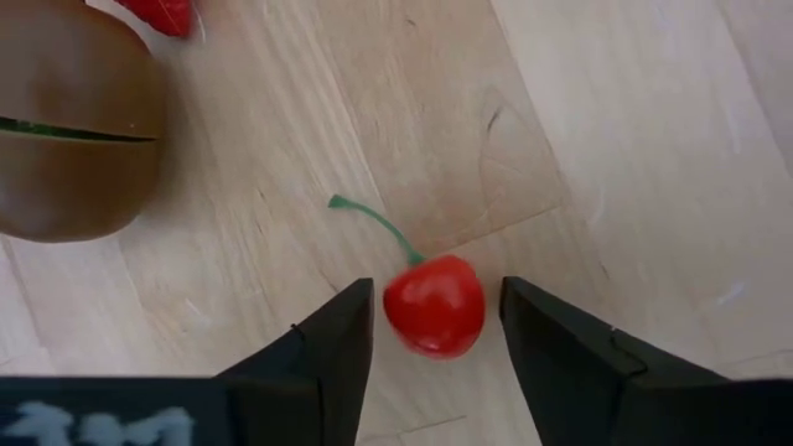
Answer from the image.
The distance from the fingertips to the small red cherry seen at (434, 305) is 0.010 m.
